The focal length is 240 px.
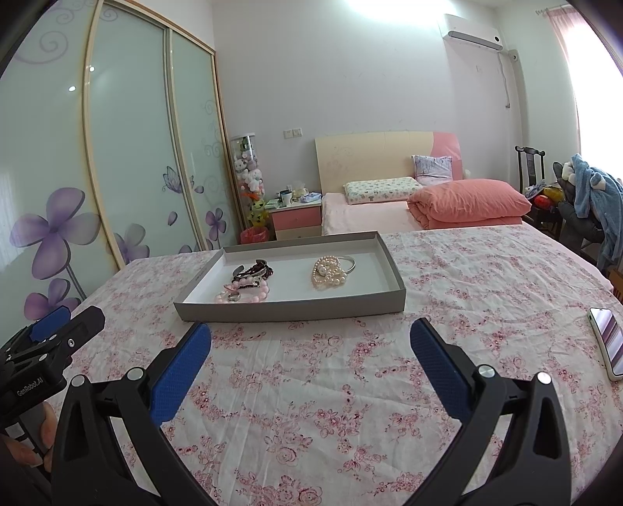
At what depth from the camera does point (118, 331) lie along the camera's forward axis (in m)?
0.303

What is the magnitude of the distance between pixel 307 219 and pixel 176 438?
2.003 metres

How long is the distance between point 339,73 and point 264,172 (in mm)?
1261

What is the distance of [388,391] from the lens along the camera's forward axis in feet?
0.619

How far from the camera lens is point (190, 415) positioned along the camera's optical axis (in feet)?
0.586

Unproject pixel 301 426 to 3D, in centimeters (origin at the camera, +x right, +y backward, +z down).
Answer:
(-0.9, -16.8, 15.1)

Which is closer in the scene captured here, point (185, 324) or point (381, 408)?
point (381, 408)

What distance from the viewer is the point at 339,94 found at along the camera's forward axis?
191.8 centimetres

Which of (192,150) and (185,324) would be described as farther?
(192,150)

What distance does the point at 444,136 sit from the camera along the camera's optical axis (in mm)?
1935

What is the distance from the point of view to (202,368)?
0.785 ft

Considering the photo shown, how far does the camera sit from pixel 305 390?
206 mm

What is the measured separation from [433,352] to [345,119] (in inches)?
92.76

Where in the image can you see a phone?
[608,341]

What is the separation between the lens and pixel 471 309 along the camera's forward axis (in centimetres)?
25.9

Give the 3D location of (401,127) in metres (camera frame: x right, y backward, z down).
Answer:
(0.878, -2.001, -1.228)

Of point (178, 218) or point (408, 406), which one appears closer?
point (408, 406)

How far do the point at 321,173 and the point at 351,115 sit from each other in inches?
25.82
